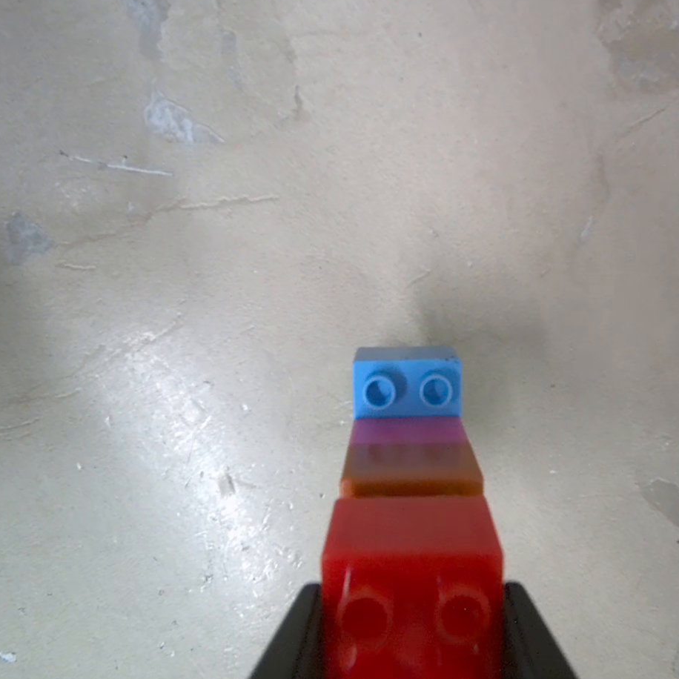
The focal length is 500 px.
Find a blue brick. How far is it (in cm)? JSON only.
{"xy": [405, 378], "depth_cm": 14.7}
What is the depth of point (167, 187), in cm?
18.9
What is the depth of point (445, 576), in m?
0.09
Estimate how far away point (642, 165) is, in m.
0.20
